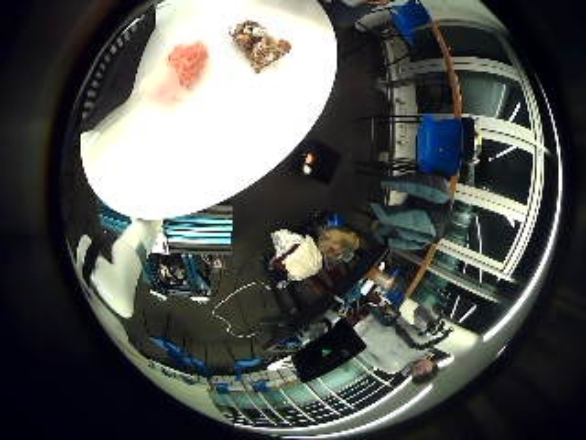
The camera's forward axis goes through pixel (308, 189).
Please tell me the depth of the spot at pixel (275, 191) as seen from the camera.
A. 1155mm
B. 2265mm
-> A
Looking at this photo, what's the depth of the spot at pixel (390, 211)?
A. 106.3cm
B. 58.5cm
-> A
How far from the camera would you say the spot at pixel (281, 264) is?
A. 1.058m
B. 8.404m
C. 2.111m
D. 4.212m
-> A
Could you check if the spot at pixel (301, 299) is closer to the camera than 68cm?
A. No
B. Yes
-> A
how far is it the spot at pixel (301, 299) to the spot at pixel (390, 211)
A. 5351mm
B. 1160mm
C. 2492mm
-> B
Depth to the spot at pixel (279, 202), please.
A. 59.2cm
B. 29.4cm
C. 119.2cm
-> C
